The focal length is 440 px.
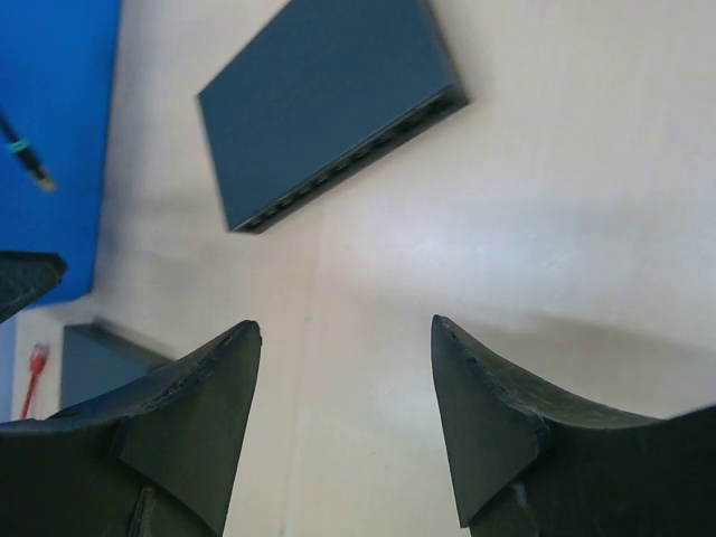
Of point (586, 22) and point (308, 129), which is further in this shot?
point (308, 129)

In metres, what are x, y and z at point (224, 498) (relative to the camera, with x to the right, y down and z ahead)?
(-0.035, 0.058, 0.111)

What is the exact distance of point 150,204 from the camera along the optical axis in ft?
1.279

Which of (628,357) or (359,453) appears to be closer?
(628,357)

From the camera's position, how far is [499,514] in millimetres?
77

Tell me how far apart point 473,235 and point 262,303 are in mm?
154

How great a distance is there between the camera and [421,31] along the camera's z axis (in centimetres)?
20.0

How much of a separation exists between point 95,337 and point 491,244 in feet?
1.234

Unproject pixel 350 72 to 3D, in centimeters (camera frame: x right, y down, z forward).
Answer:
(-0.5, -10.2, 22.5)

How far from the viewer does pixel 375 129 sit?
216mm

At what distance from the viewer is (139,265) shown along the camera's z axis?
399 mm

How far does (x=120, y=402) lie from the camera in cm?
8.0

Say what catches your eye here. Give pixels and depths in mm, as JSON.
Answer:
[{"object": "switch", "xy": [99, 358], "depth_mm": 389}]

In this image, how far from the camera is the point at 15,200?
342 millimetres

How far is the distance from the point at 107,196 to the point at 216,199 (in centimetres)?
18.0

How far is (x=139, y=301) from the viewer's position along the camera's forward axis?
39.7 cm

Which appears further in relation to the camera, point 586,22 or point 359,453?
point 359,453

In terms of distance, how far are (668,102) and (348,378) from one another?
0.197 meters
